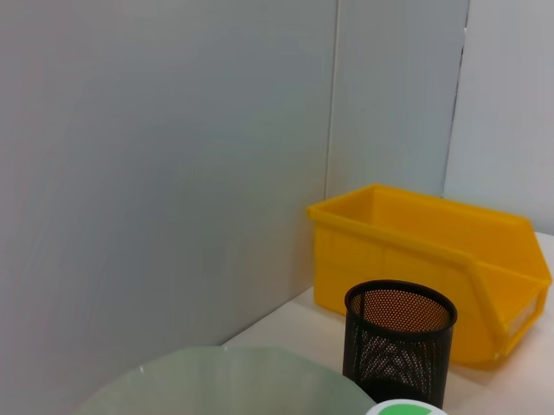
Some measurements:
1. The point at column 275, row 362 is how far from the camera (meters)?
0.417m.
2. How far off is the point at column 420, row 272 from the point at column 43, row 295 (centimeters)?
32.5cm.
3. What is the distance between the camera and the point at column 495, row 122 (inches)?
34.6in.
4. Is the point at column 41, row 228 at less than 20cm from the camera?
No.
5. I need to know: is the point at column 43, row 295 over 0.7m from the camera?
No.
